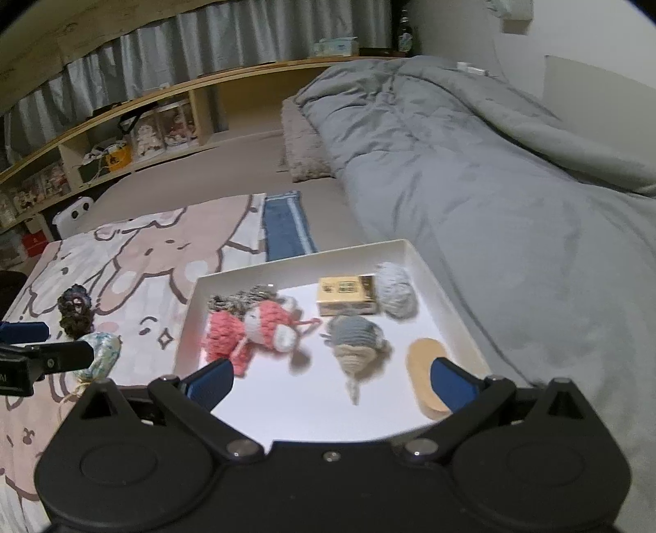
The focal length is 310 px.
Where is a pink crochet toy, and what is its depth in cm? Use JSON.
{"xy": [269, 322], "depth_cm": 33.6}
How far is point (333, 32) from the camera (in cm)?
105.2
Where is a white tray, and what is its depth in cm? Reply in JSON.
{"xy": [279, 402], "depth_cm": 30.8}
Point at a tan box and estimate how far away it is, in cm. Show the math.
Position in the image: (340, 294)
Opposite edges: (317, 296), (375, 294)
Apparent size = sqrt((375 - 317)^2 + (296 - 294)^2) = 58 px
Physical size ≈ 7.4 cm
Distance = focal length * physical size / apparent size = 310 * 7.4 / 58 = 39.6 cm
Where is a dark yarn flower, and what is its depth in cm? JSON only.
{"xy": [74, 304], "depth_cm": 38.6}
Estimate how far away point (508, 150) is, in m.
0.50
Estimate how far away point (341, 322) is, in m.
0.33
